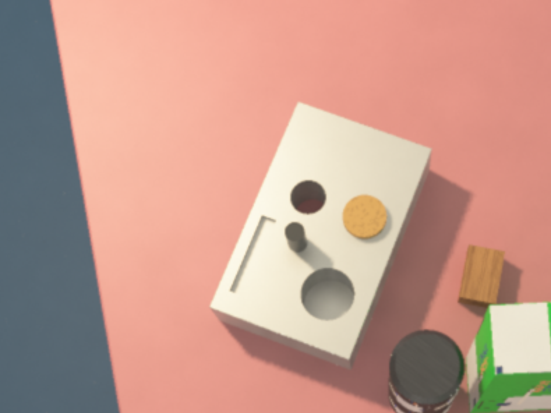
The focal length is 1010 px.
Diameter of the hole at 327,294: 0.04 meters
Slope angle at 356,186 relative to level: 0°
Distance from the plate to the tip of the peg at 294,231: 0.03 meters
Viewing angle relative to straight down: 20°
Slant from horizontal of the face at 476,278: 0°
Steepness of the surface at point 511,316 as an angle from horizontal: 0°
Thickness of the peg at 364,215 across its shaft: 0.04 meters
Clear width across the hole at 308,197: 0.03 meters
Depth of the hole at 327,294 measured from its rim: 0.04 meters
